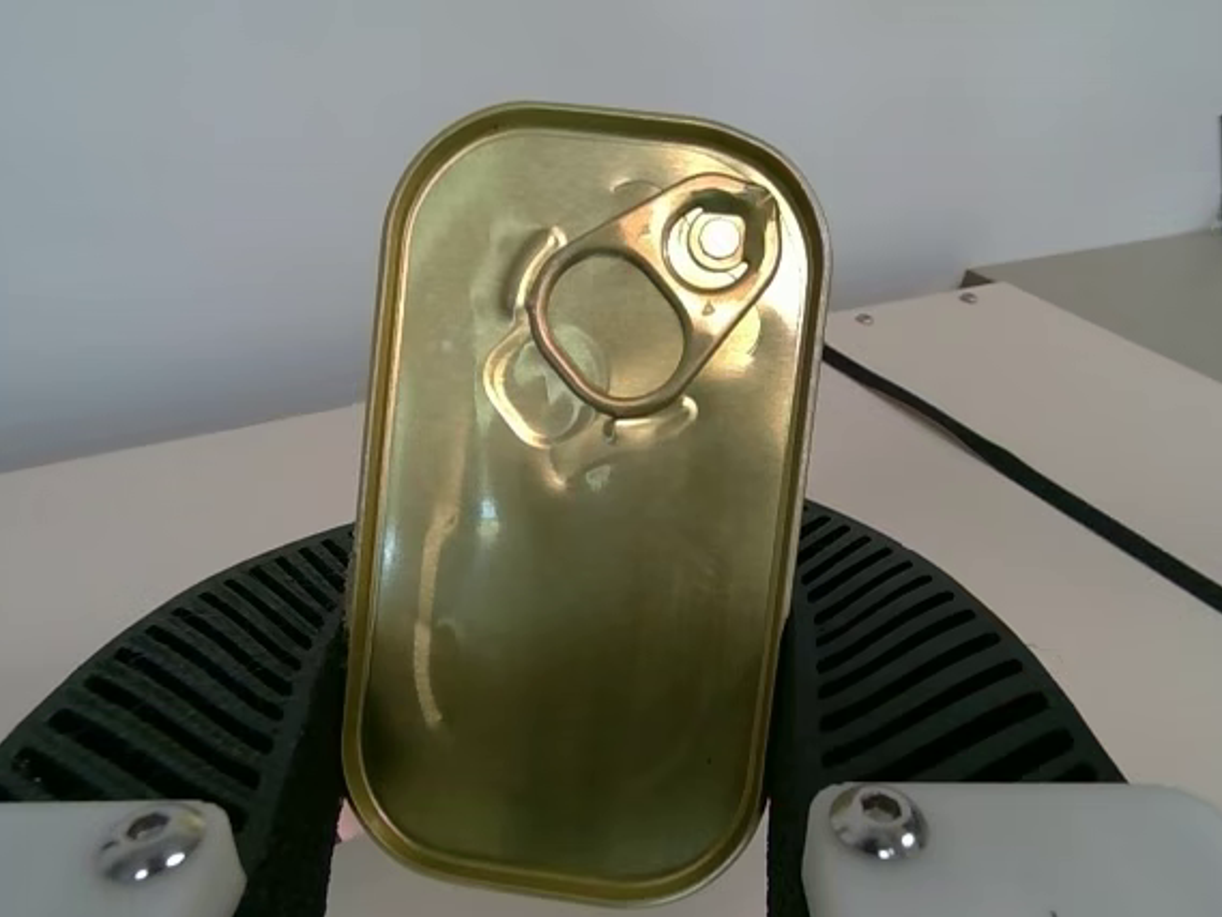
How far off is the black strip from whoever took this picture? The black strip appears at a camera distance of 44.2 cm.
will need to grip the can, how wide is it Side to side, the width of the can is about 5.1 cm.
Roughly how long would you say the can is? Tip to tip, the can measures about 9.2 cm.
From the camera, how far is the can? Along the camera's viewing axis, the can is 9.6 cm out.
